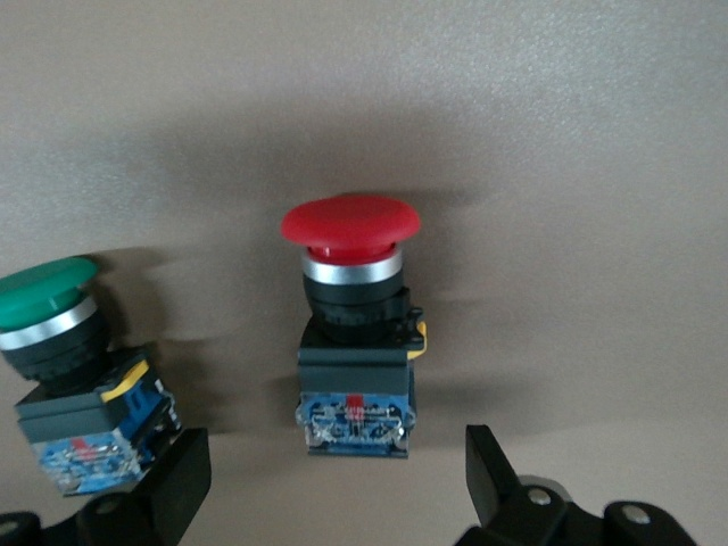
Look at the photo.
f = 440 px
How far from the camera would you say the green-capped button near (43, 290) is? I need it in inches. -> about 5.3 in
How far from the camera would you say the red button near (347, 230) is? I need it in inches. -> about 4.7 in
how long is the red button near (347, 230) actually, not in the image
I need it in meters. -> about 0.040 m
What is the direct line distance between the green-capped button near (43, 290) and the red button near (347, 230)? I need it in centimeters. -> about 9.7 cm
